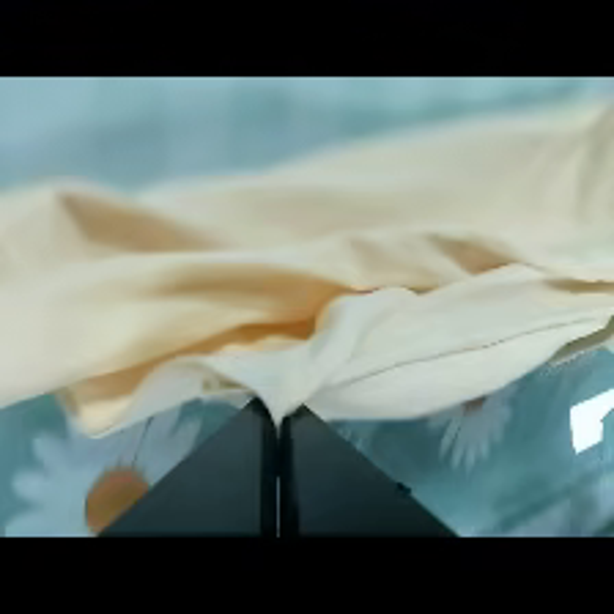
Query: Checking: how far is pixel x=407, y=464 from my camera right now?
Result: about 497 mm
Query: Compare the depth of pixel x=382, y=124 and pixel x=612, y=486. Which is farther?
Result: pixel x=612, y=486
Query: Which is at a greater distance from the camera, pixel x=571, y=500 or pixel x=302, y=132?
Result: pixel x=571, y=500
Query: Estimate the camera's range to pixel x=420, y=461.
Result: about 506 mm
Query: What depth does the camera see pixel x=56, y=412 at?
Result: about 333 mm
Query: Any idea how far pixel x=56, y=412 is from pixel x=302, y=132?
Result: about 202 mm
